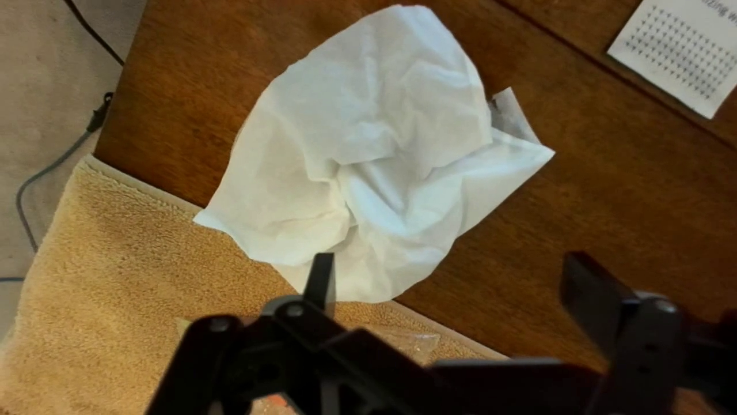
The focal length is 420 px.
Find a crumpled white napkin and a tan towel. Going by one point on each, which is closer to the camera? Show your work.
Crumpled white napkin: at (375, 167), depth ~ 20.8 cm
Tan towel: at (132, 270), depth ~ 27.4 cm
Depths: 20.8 < 27.4
Closer to the camera: crumpled white napkin
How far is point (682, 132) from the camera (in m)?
0.216
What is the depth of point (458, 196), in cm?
20.6
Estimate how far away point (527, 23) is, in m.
0.208
